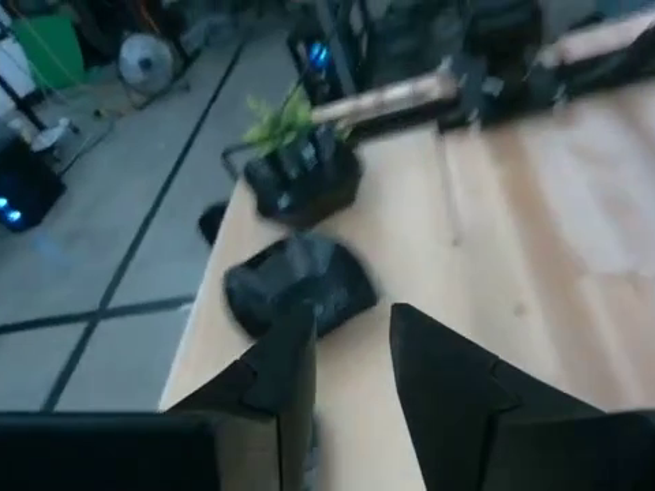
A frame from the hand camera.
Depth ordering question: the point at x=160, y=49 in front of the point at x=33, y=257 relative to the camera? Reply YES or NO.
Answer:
NO
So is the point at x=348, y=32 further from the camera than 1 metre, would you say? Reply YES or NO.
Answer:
YES
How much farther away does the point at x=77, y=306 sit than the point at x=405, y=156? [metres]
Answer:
About 1.78 metres
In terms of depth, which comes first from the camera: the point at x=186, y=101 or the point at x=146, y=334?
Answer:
The point at x=146, y=334
